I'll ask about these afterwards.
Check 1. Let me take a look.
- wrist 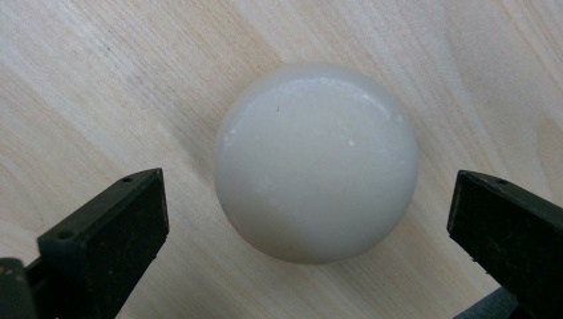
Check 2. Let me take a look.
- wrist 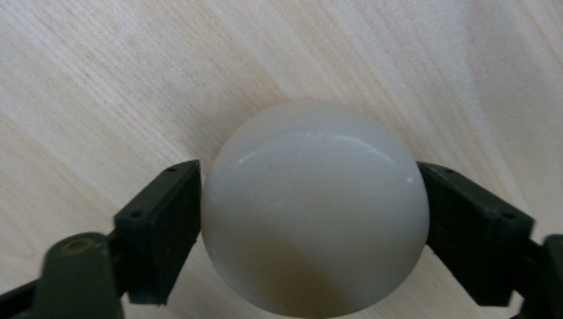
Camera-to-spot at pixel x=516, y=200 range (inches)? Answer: approx. 4.5 inches
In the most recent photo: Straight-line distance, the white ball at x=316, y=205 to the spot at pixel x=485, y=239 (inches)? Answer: approx. 1.5 inches
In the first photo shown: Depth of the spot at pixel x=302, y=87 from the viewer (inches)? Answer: approx. 3.3 inches
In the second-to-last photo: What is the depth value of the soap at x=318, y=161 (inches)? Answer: approx. 3.4 inches
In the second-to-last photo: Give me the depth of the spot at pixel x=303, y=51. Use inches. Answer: approx. 4.4 inches
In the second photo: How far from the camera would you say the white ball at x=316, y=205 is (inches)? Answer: approx. 2.9 inches
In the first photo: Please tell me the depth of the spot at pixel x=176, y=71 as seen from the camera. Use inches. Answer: approx. 4.5 inches
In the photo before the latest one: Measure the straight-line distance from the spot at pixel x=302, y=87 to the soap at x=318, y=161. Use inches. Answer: approx. 0.9 inches
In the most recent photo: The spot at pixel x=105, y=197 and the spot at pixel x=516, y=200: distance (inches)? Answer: approx. 6.5 inches
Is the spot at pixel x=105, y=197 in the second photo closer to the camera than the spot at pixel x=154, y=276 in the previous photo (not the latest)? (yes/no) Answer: yes
